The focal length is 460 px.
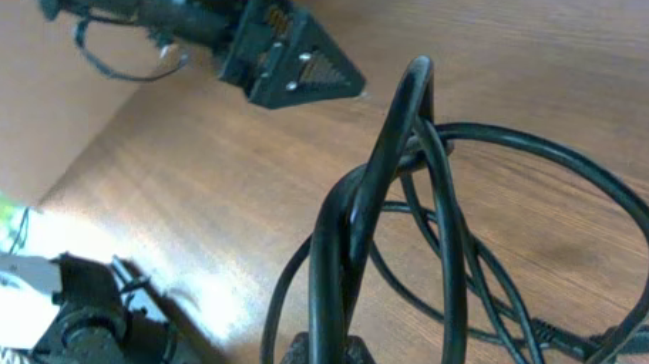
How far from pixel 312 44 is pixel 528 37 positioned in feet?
1.11

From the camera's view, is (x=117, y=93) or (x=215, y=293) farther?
(x=117, y=93)

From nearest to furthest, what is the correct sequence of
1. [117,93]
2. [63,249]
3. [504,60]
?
1. [504,60]
2. [63,249]
3. [117,93]

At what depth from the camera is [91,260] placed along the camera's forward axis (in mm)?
444

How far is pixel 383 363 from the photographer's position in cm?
40.2

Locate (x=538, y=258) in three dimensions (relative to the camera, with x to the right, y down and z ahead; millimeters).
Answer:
(181, 65, 385)

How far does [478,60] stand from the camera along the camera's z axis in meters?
0.54

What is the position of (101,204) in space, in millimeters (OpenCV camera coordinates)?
(-373, 37, 781)

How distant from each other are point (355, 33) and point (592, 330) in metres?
0.51

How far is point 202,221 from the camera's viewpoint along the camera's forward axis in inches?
24.68

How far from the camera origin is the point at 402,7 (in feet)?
2.19

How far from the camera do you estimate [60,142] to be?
887 millimetres

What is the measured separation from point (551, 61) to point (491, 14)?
0.389ft

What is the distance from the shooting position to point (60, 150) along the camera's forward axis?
891 mm

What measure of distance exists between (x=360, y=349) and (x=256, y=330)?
16.93 inches

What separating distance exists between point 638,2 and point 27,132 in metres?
0.95

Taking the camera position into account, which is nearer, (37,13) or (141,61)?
(37,13)

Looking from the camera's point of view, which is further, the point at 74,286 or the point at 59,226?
the point at 59,226

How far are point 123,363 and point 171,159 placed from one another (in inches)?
15.01

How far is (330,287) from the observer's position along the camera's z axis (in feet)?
0.29

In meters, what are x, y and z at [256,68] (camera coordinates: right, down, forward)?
(-0.044, -0.074, 0.307)

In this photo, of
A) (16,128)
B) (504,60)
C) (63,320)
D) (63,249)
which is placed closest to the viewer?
(63,320)

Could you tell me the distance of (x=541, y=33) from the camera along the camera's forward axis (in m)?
0.52
